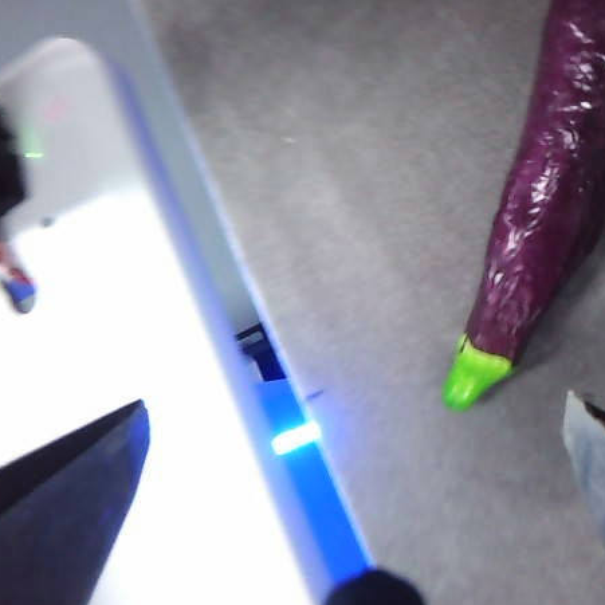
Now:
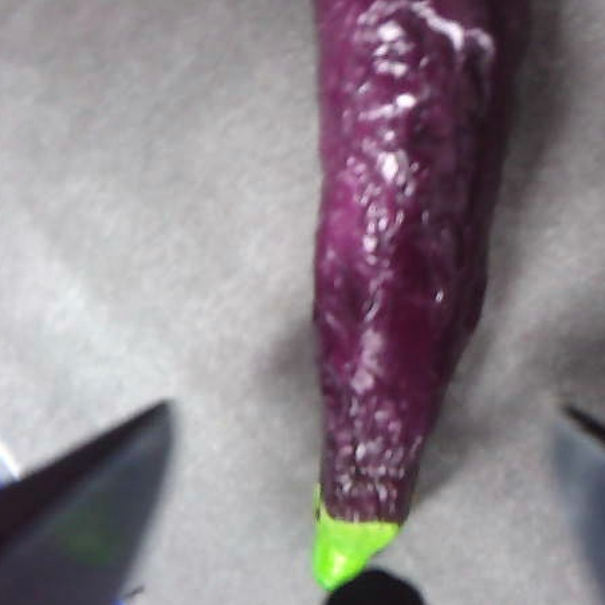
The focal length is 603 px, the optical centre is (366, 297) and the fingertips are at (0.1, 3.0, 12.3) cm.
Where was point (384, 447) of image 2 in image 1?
[516, 309]
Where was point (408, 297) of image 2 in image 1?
[558, 214]
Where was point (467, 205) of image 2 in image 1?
[602, 173]
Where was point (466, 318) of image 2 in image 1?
[584, 243]
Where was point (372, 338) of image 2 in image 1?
[529, 236]
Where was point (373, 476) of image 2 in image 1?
[505, 325]
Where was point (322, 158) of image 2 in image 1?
[526, 130]
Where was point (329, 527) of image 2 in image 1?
[467, 357]
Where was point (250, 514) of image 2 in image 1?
[405, 357]
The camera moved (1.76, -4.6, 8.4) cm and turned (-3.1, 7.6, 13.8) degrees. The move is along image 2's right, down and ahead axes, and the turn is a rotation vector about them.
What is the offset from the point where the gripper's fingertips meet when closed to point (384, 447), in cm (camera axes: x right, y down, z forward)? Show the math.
Same point in image 1: (516, 309)
Lens distortion: small
Corrected for the turn = (516, 309) rotated by (3.1, -7.6, -13.8) degrees = (429, 251)
Shift in y = 251 - 447 = -196 px
Pixels from centre = 251 - 297 = -46 px
Depth = (focal length * move down - pixels from centre * move ahead) / shift = (603 * (-4.6) - (-46) * 8.4) / (-196) = (-2773.8 - (-386.4)) / (-196) = -2387.4 / (-196) = 12.2 cm
Right of the camera = (x - centre x) * depth / focal length = (384 - 366) * 12.2 / 603 = 0.4 cm
Down from the camera = (y - centre y) * depth / focal length = (447 - 297) * 12.2 / 603 = 3.0 cm
From the fingertips = (right, down, depth) - fingertips = (0.4, 3.0, 12.2) - (0.1, 3.0, 12.3) = (0.3, 0.0, -0.1) cm
Between the fingers? yes
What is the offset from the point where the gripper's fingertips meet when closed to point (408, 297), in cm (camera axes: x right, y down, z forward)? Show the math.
Same point in image 1: (558, 214)
Lens distortion: small
Corrected for the turn = (558, 214) rotated by (3.1, -7.6, -13.8) degrees = (447, 150)
Shift in y = 150 - 297 = -147 px
Pixels from centre = 150 - 297 = -147 px
Depth = (focal length * move down - pixels from centre * move ahead) / shift = (603 * (-4.6) - (-147) * 8.4) / (-147) = (-2773.8 - (-1234.8)) / (-147) = -1539 / (-147) = 10.5 cm
Right of the camera = (x - centre x) * depth / focal length = (408 - 366) * 10.5 / 603 = 0.7 cm
Down from the camera = (y - centre y) * depth / focal length = (297 - 297) * 10.5 / 603 = 0.0 cm
From the fingertips = (right, down, depth) - fingertips = (0.7, 0.0, 10.5) - (0.1, 3.0, 12.3) = (0.6, -3.0, -1.8) cm
Between the fingers? no
